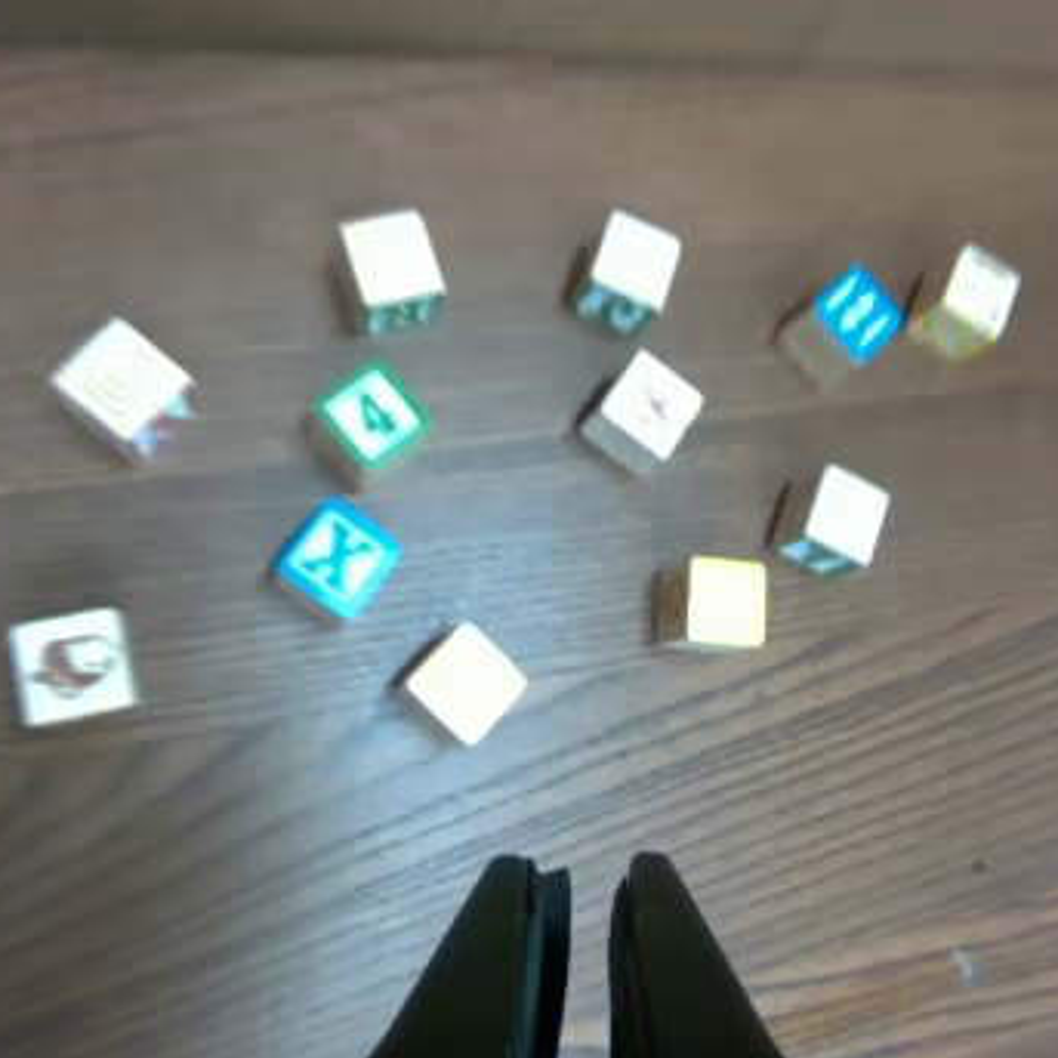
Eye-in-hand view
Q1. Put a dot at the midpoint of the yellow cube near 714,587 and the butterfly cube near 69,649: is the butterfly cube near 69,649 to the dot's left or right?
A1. left

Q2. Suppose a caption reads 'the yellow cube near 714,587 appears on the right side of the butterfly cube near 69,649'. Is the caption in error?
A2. no

